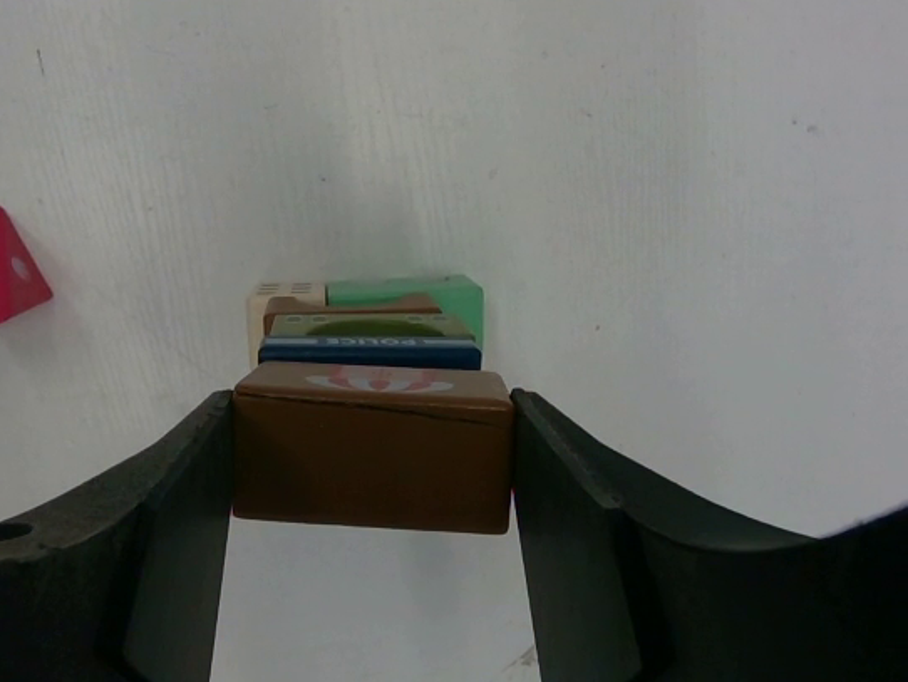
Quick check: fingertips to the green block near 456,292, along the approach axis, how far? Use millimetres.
Approx. 83 millimetres
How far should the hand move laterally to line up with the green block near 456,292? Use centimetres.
2.8 centimetres right
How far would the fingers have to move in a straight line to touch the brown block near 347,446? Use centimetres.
Approx. 2.1 centimetres
